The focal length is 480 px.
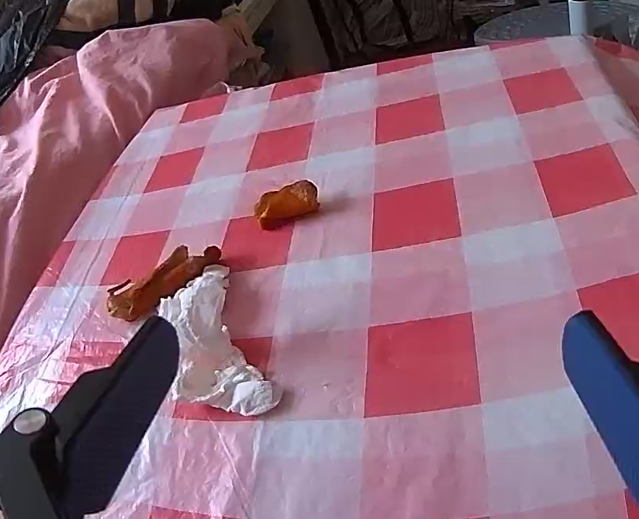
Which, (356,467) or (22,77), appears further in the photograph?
(22,77)

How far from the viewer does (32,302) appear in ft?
1.212

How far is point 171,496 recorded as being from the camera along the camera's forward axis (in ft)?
0.725

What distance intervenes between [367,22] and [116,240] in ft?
3.788

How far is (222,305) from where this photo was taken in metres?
0.288

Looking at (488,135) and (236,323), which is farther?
(488,135)

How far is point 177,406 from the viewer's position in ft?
0.851

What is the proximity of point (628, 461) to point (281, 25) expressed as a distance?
1188 millimetres

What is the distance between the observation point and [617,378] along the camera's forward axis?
0.259ft

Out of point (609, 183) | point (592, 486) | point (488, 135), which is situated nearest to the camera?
point (592, 486)

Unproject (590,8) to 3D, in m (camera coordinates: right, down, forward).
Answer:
(0.499, -0.454, 0.689)

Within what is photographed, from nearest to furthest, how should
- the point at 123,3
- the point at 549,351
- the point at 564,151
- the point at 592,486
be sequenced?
the point at 592,486 < the point at 549,351 < the point at 564,151 < the point at 123,3

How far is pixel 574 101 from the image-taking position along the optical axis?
30.8 cm

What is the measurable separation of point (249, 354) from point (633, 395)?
0.728 feet

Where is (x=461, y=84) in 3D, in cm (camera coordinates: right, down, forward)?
(12.0, -14.7, 37.1)

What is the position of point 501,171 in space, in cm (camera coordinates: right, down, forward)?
(11.9, -5.6, 29.3)

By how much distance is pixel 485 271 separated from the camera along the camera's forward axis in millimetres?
249

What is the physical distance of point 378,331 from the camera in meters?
0.250

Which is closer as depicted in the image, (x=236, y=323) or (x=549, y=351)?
(x=549, y=351)

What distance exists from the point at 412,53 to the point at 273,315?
1.262 metres

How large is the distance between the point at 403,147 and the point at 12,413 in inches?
14.22

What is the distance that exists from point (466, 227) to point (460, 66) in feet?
0.646

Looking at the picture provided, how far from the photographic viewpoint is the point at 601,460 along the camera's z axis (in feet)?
0.528
